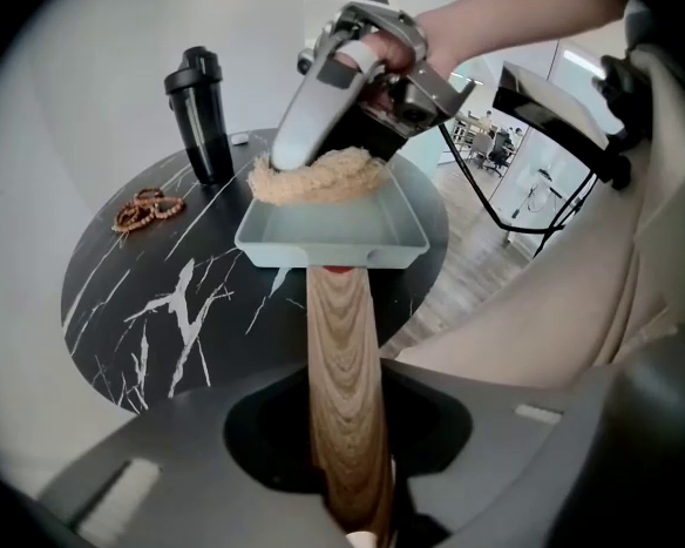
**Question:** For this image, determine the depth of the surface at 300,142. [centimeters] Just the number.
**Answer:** 8.4

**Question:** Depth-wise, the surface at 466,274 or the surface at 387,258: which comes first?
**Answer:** surface at 387,258

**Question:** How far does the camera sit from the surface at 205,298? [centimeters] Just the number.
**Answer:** 13.7

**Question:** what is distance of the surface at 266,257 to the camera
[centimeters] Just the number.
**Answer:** 14.4

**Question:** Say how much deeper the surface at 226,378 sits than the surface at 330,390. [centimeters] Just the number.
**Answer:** 2.4

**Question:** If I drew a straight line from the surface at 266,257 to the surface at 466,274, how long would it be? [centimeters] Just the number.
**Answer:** 132.8

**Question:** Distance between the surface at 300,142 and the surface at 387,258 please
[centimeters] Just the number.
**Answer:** 10.3

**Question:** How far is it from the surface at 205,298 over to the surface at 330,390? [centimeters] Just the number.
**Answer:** 13.5

